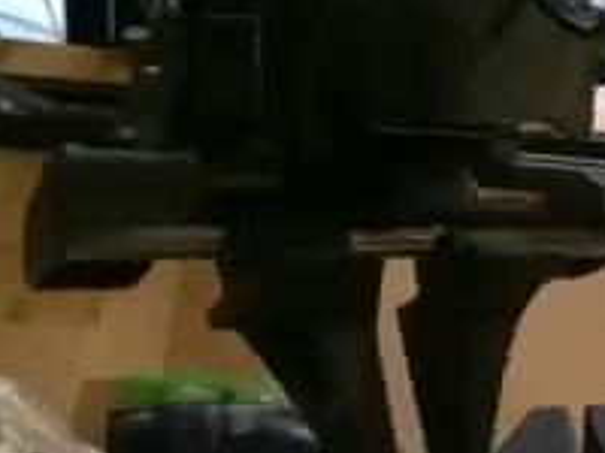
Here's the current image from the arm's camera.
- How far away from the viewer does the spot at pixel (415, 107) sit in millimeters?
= 229
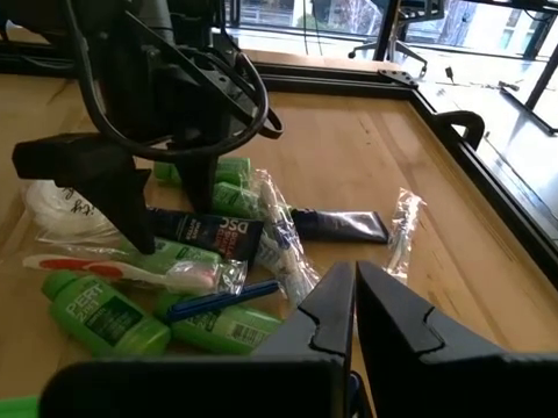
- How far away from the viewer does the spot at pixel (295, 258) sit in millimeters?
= 301
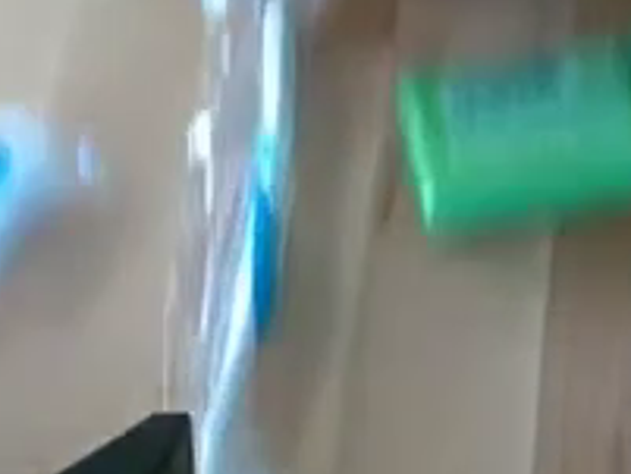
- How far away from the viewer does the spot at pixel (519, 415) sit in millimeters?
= 223
